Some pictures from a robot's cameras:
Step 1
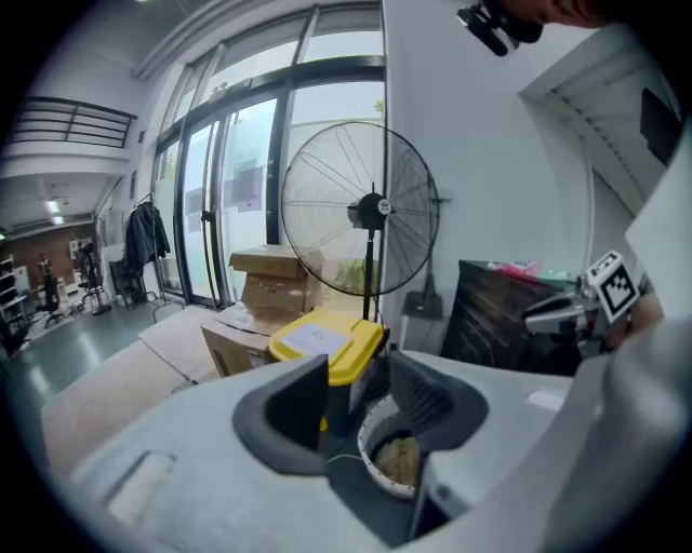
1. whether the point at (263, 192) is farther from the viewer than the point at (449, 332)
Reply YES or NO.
YES
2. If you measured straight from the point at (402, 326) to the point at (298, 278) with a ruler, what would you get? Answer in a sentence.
The distance is about 70.2 cm.
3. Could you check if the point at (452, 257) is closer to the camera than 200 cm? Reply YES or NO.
YES
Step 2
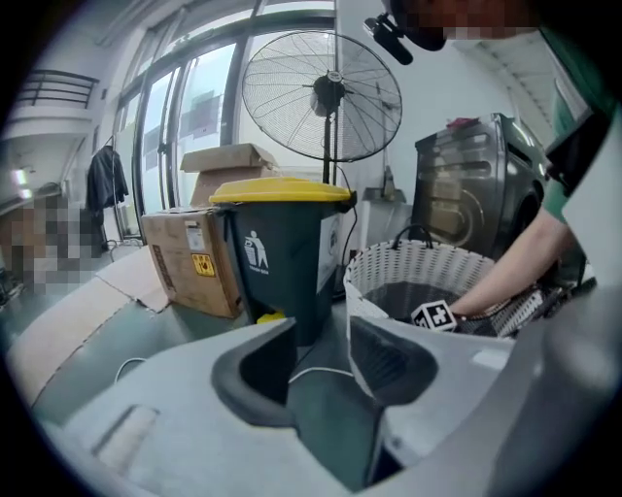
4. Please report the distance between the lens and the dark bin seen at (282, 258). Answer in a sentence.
It's about 35.2 cm away.
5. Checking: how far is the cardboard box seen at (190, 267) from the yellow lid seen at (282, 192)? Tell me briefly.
Looks like 53.4 cm.
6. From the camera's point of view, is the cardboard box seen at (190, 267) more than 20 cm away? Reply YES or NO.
YES
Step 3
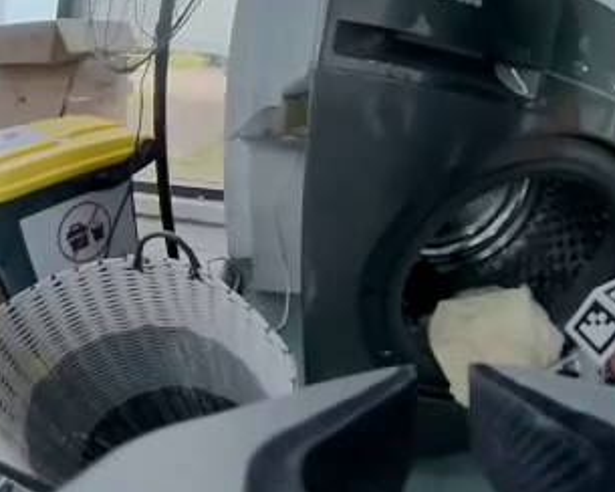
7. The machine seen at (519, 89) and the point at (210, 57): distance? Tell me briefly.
About 127.2 cm, straight-line.
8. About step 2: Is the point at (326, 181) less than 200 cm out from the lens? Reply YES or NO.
YES
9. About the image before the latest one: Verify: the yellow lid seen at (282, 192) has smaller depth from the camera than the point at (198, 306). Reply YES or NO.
YES
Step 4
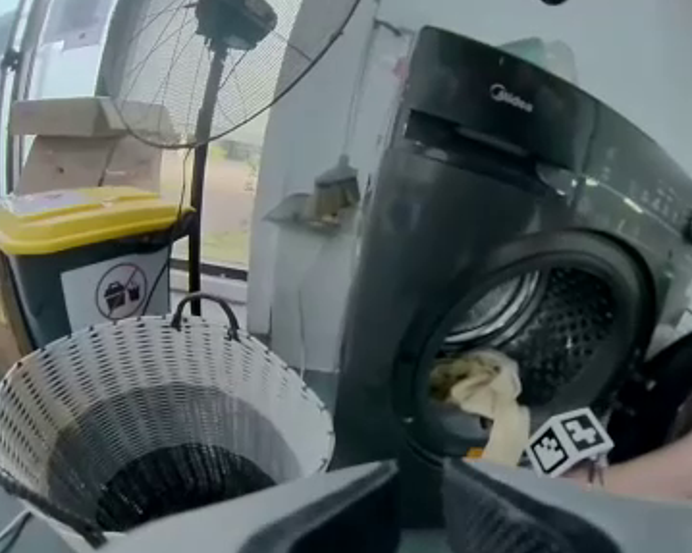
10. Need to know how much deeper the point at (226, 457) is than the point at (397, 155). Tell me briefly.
Close to 25.7 cm.
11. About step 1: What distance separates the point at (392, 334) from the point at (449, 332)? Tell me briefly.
Roughly 42.1 cm.
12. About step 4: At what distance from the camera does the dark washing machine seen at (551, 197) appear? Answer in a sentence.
That's 27.0 cm.
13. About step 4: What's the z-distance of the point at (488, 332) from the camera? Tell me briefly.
Depth: 77.7 cm.
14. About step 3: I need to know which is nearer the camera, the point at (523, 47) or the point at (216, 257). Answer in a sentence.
It looks like the point at (523, 47) is nearer.
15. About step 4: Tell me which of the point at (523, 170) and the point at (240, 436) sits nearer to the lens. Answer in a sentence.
The nearer one is the point at (523, 170).
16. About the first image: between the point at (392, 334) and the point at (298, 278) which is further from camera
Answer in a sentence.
The point at (392, 334) is more distant.
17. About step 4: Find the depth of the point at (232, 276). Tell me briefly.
Roughly 140.1 cm.
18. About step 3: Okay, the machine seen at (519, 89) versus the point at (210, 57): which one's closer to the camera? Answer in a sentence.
The machine seen at (519, 89) is closer to the camera.
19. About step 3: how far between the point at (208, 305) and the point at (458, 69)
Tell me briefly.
About 47.8 cm.
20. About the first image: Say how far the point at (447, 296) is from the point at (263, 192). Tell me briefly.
Straight line: 179.1 cm.
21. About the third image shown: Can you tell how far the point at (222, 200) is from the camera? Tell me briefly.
Close to 142.5 cm.
